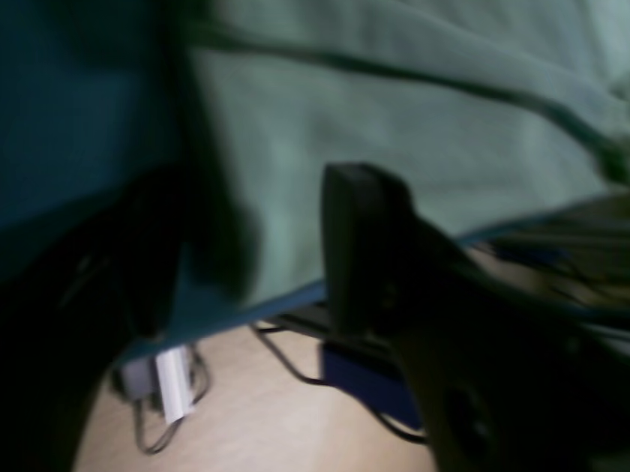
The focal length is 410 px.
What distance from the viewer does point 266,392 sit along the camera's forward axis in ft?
3.720

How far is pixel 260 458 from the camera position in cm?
116.0

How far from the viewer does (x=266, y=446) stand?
3.839 ft

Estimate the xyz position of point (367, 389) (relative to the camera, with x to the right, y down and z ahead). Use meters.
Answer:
(0.050, 0.151, 0.413)

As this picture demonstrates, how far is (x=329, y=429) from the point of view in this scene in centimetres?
134.2

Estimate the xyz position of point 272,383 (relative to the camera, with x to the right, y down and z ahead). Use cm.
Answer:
(-12.2, 41.2, 114.2)

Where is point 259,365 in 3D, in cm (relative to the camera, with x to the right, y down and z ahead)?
(-15.4, 35.1, 109.7)

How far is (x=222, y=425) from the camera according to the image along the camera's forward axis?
41.33 inches

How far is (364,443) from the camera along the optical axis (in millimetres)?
1486

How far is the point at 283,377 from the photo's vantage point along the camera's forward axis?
45.86 inches

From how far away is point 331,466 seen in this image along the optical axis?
4.524 feet

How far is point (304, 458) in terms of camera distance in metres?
1.288

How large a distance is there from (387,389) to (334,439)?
3.629ft
